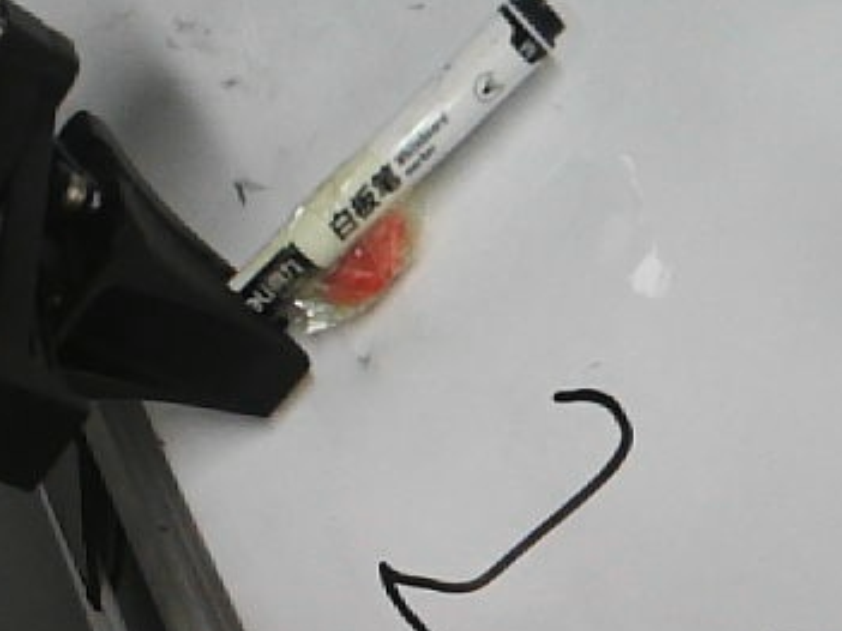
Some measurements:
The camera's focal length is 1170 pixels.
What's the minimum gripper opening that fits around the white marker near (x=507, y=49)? About 1.5 cm.
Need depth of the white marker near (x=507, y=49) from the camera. About 26.3 cm.
